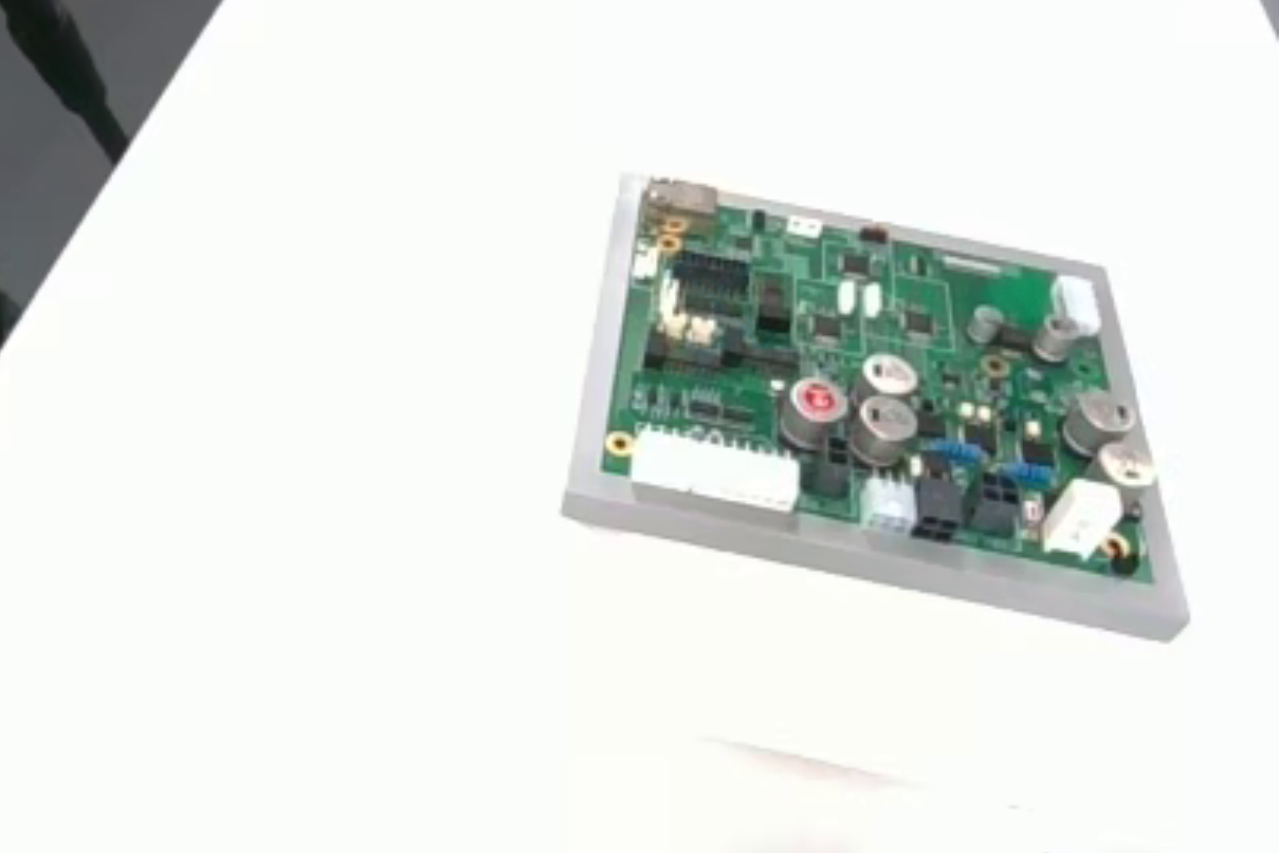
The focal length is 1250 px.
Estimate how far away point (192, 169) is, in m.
0.695
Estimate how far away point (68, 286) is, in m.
0.626
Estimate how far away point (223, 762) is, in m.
0.470
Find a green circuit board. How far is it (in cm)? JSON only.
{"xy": [715, 325], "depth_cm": 44.5}
